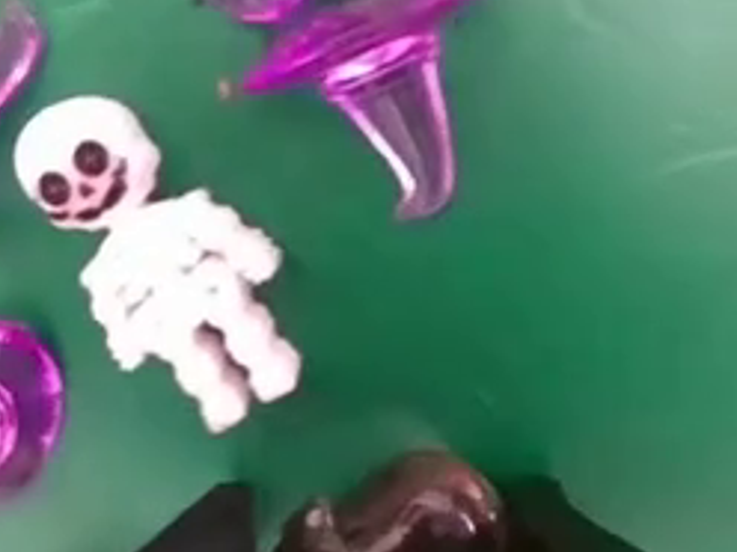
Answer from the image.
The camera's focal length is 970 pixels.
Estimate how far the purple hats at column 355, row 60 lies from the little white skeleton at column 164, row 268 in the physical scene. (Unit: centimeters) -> 2.7 cm
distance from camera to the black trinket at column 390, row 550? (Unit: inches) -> 3.7 in
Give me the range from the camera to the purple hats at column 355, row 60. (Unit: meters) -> 0.091 m
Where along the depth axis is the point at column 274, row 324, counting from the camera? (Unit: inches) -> 4.0 in
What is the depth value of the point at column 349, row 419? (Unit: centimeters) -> 10.3 cm
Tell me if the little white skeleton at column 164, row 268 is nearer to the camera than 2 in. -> no
